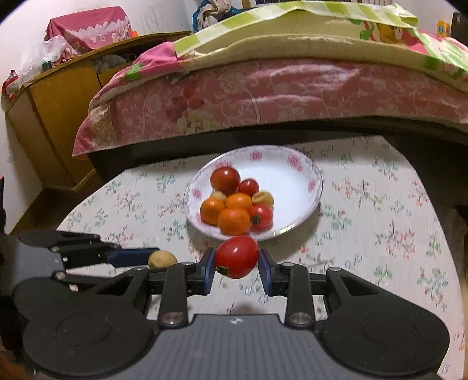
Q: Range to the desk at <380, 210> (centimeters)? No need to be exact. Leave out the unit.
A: 24
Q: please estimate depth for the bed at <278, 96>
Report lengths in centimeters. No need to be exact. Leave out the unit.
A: 31
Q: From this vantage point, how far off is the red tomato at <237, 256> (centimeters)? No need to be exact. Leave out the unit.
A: 13
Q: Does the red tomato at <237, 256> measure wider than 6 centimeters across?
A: No.
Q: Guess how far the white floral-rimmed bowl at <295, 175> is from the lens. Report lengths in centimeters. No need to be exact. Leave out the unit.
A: 30
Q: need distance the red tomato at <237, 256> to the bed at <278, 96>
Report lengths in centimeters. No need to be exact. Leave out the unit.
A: 27
